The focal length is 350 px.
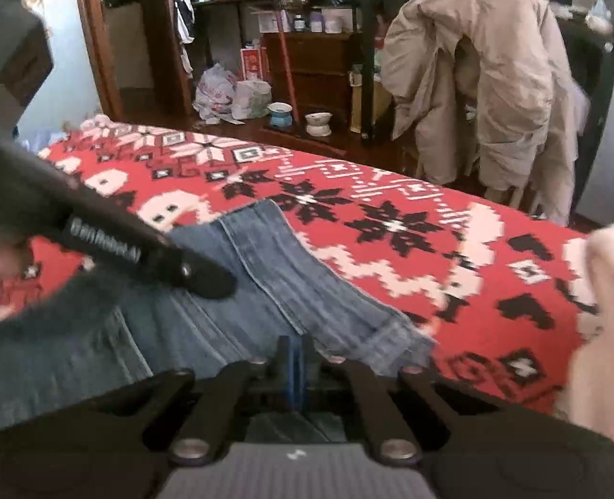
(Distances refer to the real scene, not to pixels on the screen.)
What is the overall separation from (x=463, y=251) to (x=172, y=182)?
0.28m

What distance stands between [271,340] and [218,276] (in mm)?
44

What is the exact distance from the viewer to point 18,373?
15.0 cm

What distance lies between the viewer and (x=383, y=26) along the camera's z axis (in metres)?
1.34

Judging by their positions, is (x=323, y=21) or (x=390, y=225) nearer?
(x=390, y=225)

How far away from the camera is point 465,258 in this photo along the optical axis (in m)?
0.23

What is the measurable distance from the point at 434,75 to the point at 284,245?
2.669 ft

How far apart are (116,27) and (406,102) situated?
2.88m

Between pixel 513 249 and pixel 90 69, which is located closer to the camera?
pixel 513 249

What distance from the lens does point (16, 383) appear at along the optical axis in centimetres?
14.5

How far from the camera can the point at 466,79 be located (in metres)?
0.75

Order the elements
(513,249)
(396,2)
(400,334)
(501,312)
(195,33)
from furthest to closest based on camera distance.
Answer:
(195,33), (396,2), (513,249), (501,312), (400,334)

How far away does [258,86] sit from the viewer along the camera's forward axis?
5.726 ft

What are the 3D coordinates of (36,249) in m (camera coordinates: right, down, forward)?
(-0.258, -0.002, 0.264)

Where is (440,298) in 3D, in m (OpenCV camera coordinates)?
(0.084, 0.030, 0.209)

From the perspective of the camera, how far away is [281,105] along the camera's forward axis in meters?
1.73

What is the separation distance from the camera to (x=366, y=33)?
4.018ft
